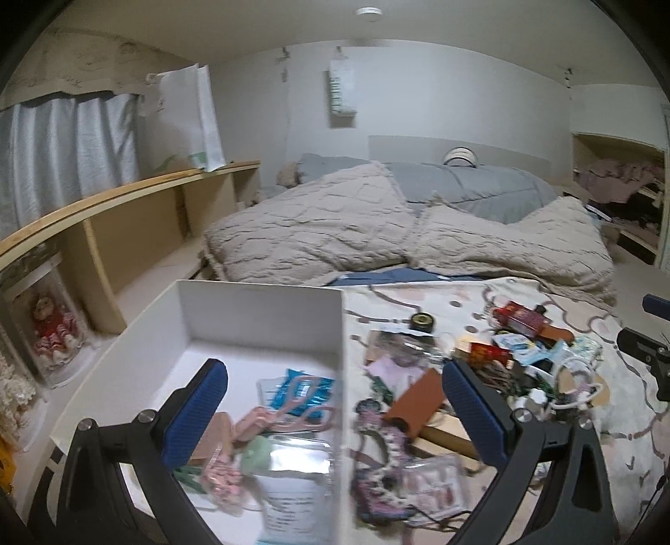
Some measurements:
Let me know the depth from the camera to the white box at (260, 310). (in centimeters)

36.1cm.

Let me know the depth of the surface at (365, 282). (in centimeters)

60.5cm.

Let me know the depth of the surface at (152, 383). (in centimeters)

27.5cm.

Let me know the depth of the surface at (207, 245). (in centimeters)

66.5cm.

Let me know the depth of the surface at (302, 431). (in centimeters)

26.4cm.

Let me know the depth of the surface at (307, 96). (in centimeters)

99.3cm.

